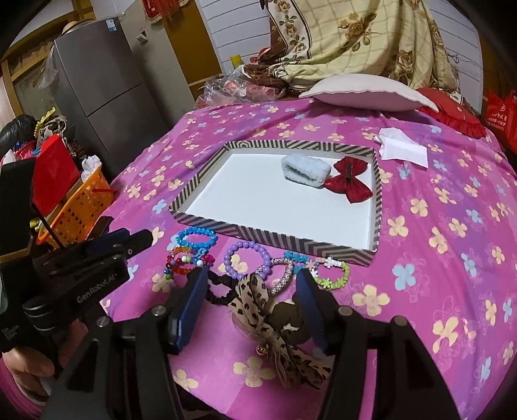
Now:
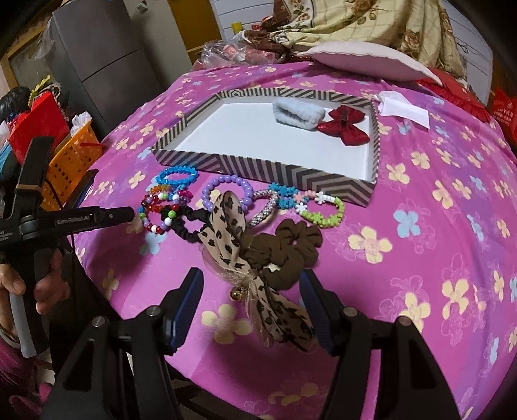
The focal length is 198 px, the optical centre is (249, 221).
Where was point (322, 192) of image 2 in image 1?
[330, 258]
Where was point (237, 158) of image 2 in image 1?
[254, 230]
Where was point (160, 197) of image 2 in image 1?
[183, 260]
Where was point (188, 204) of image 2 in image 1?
[211, 268]
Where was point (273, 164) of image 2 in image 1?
[288, 237]
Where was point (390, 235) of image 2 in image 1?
[388, 289]
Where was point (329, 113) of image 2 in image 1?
[334, 166]
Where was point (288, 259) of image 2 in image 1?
[304, 322]
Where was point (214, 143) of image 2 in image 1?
[228, 203]
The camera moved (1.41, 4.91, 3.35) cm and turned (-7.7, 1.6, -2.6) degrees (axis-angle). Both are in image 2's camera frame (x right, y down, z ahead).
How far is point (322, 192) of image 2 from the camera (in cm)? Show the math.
In image 1: (330, 258)
Lens distortion: too large to triangulate
Depth ~ 19.9 cm
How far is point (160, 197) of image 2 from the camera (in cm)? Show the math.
In image 1: (183, 260)
Lens distortion: too large to triangulate
Depth ~ 25.4 cm
